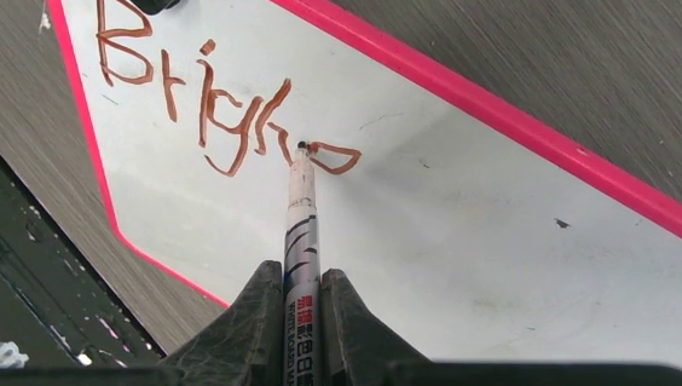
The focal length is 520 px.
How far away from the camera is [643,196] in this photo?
5.30 inches

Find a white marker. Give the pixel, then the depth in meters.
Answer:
(300, 243), 0.145 meters

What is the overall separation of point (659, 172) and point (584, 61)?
0.089 meters

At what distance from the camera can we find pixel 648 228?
140 mm

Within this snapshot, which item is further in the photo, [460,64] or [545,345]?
[460,64]

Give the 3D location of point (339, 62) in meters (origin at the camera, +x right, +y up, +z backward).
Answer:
(-0.001, 0.036, -0.145)

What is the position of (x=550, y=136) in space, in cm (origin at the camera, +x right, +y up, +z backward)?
(5.3, 1.4, -13.6)

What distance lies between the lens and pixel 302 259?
14.1cm

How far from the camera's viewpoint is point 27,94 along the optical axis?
0.387 meters

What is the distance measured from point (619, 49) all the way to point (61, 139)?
15.69 inches

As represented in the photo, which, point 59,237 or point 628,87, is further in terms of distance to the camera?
point 59,237

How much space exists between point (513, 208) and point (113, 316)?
35.3 centimetres

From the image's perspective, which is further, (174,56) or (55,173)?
(55,173)

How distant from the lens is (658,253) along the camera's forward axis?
14.5 cm

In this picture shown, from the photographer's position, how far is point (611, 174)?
5.32 inches

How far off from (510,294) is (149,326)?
0.307 m

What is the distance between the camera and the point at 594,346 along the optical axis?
0.635 ft

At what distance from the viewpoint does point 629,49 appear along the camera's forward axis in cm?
34.7
